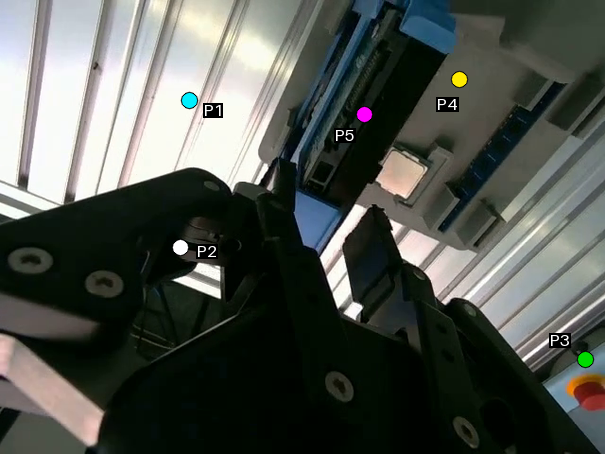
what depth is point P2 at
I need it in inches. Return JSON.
{"answer_in": 3.9}
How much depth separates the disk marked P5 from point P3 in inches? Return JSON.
{"answer_in": 9.4}
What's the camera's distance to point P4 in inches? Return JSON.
{"answer_in": 10.3}
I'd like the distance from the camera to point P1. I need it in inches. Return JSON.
{"answer_in": 11.2}
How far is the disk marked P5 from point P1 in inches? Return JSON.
{"answer_in": 7.7}
